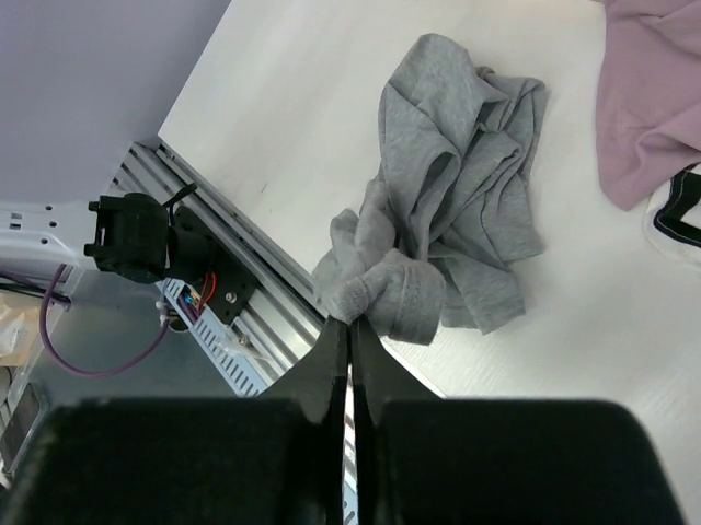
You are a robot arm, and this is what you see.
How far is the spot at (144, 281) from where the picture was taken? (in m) The depth is 0.486 metres.
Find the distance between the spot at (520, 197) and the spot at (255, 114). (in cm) Roughly 37.9 centimetres in a straight line.
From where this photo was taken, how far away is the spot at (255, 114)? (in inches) Maybe 22.7 inches.
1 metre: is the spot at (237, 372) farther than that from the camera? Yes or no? No.
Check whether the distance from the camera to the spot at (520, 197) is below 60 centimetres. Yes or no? Yes.
